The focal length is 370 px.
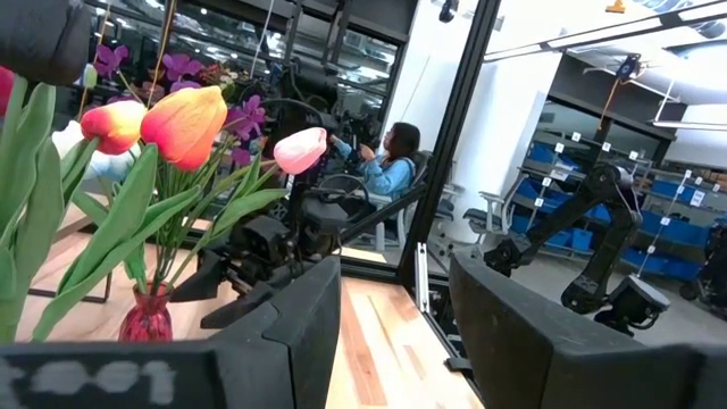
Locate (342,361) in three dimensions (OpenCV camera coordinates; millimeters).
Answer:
(-33, 218, 519)

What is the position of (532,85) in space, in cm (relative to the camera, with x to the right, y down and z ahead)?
(194.0, -142.6, 426.3)

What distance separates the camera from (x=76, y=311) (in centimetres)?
46.4

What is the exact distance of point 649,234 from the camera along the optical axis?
4.92 m

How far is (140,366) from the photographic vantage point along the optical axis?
3.5cm

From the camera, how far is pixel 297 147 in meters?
0.32

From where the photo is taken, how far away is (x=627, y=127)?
4790mm

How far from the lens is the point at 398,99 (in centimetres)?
459.0

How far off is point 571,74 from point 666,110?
1336 millimetres

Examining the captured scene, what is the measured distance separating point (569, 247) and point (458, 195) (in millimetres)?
2007

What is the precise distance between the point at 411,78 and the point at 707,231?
14.307 ft

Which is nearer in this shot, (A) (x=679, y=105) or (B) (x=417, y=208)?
(B) (x=417, y=208)

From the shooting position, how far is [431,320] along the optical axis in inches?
28.07

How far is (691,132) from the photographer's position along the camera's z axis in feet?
15.37

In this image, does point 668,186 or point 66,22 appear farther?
point 668,186

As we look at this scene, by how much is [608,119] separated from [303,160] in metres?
5.65

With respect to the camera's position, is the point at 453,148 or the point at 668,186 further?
the point at 668,186
